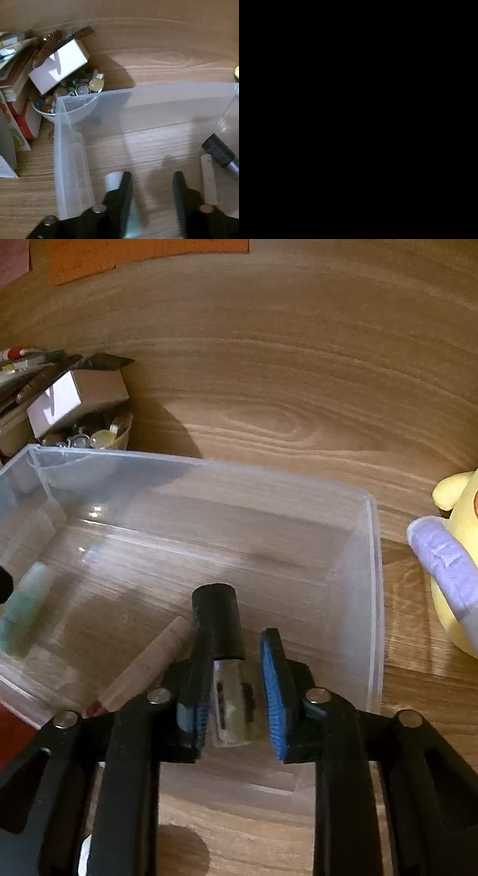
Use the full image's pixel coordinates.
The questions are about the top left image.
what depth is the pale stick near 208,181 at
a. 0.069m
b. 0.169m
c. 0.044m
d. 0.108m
b.
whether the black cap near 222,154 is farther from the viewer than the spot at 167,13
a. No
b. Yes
a.
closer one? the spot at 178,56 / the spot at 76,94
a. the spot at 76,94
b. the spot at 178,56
a.
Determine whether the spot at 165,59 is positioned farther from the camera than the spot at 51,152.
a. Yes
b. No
a.
